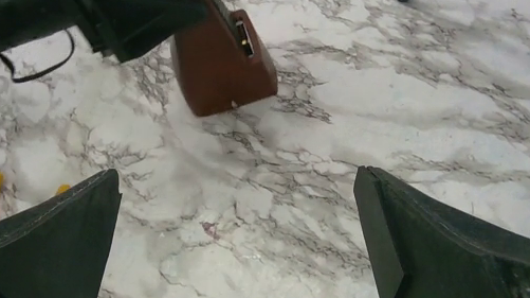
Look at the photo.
how far the brown metronome at <225, 72> from gripper fingers -> 306 mm
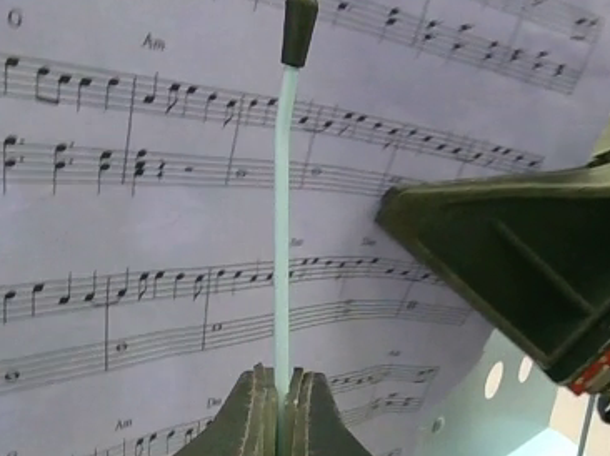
how far the music sheet at <29, 82> from gripper fingers -> 82 mm
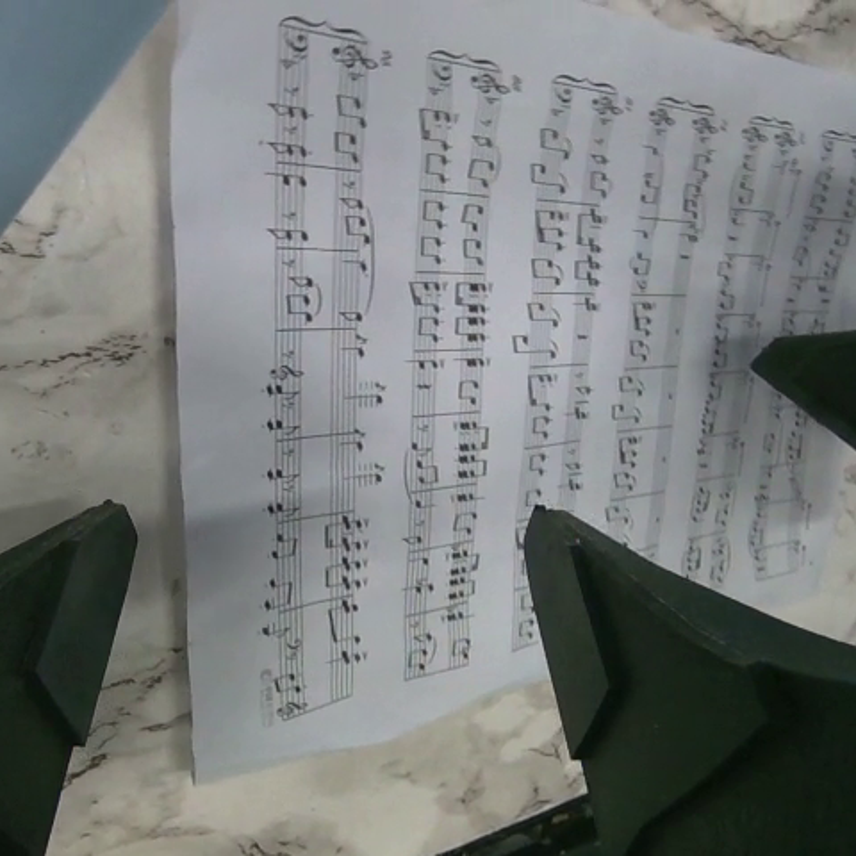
how far the music sheet at <498, 241> from gripper fingers -> 99 mm
